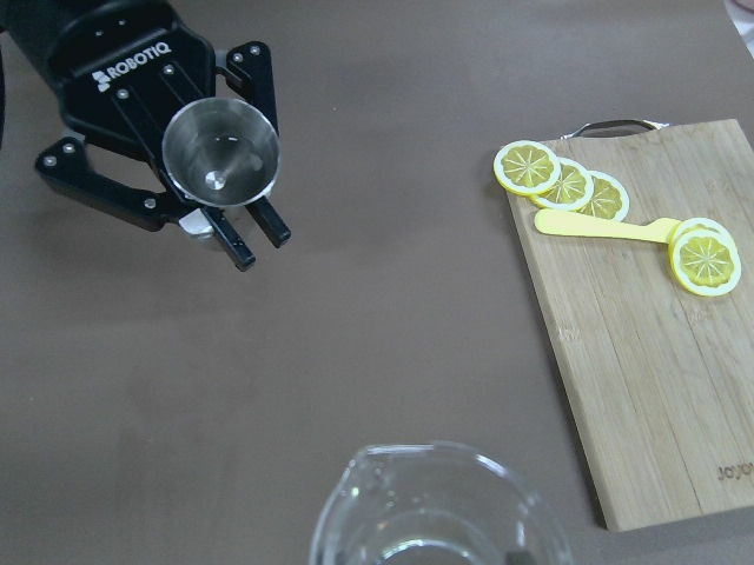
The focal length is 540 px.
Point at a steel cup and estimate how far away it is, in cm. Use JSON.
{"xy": [222, 148], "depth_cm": 25.6}
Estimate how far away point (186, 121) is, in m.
0.241
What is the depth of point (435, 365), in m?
0.433
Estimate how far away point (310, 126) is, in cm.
52.2
